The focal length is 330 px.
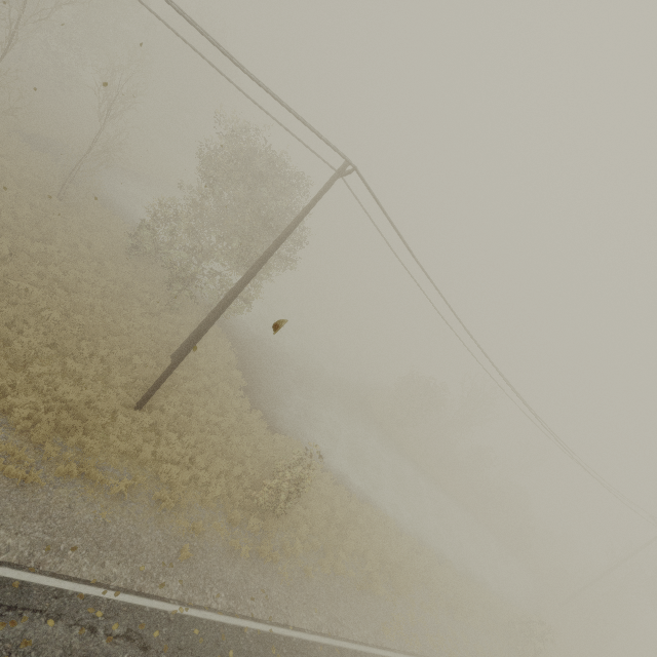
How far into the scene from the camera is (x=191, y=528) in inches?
438

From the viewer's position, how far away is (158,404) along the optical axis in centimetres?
1388

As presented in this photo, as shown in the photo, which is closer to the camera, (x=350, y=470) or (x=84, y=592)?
(x=84, y=592)

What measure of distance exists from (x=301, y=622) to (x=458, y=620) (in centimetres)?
1211

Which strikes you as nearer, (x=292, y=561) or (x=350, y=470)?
(x=292, y=561)

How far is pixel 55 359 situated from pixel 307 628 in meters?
13.2

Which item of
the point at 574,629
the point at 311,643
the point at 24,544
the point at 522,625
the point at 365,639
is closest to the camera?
the point at 24,544

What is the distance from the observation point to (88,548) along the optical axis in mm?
8750

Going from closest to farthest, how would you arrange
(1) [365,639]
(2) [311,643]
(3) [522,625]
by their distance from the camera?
(2) [311,643], (1) [365,639], (3) [522,625]

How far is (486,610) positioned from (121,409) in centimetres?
2472

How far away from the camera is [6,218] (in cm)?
1503

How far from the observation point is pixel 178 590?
31.2 ft

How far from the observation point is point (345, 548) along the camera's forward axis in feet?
51.3

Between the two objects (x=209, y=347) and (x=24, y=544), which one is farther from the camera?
(x=209, y=347)

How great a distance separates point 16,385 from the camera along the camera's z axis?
10.4 metres

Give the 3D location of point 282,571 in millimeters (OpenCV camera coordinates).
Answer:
(-1737, 9233, 12492)

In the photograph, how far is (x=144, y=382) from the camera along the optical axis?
14.3 meters

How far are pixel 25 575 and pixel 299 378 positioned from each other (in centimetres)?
2016

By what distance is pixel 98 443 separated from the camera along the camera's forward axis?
10555mm

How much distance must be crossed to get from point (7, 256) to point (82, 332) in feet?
15.2
